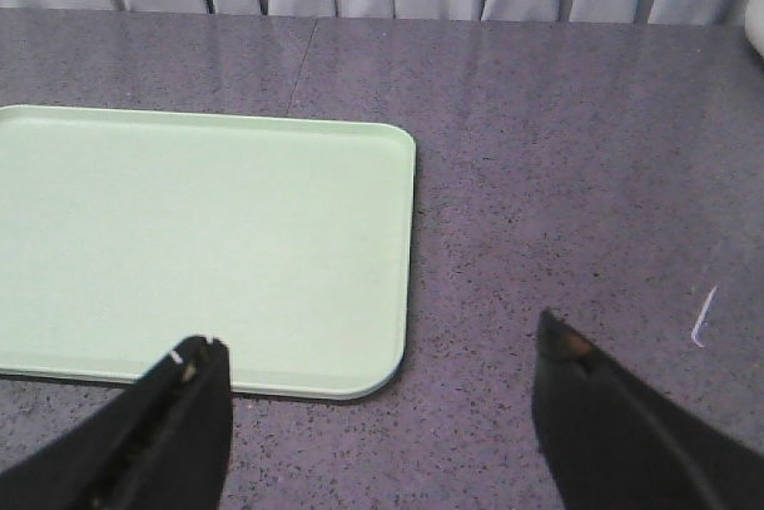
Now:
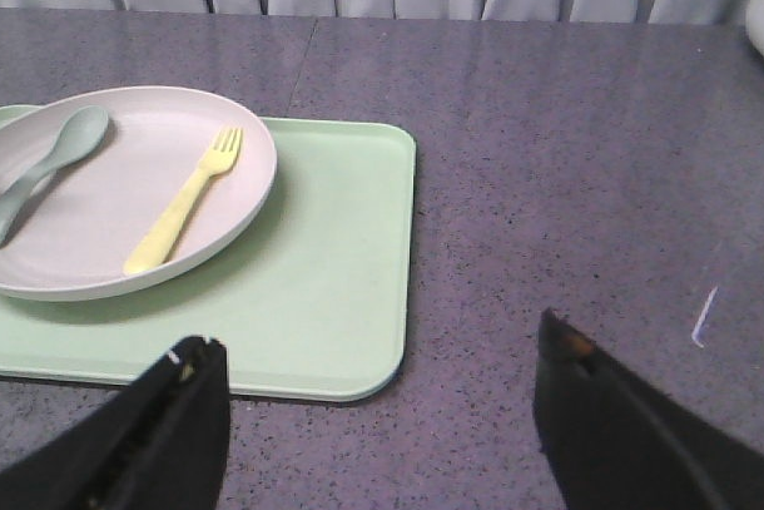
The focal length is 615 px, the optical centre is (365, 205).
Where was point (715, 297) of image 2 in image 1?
[715, 296]
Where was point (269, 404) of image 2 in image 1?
[270, 402]
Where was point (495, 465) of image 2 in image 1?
[495, 463]
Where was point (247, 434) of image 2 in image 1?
[248, 432]
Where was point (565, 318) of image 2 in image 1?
[564, 318]
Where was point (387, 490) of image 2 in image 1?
[388, 488]
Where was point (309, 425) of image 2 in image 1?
[310, 423]
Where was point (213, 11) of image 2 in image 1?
[213, 12]
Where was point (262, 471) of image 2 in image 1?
[263, 469]
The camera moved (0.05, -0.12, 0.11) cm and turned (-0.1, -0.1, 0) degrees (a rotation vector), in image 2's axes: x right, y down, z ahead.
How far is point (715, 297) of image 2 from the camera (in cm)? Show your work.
In image 1: (715, 296)
Lens distortion: small
Corrected for the turn = (715, 296) rotated by (0.1, 0.1, 0) degrees = (716, 295)
Parallax in y = 295 - 297 = -2 px, too small to triangulate
Depth: about 38.0 cm
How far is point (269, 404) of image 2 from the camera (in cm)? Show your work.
In image 1: (270, 402)
Lens distortion: small
Corrected for the turn = (270, 402) rotated by (0.1, 0.1, 0) degrees = (271, 401)
Parallax in y = 401 - 404 = -3 px, too small to triangulate
Depth: about 32.6 cm
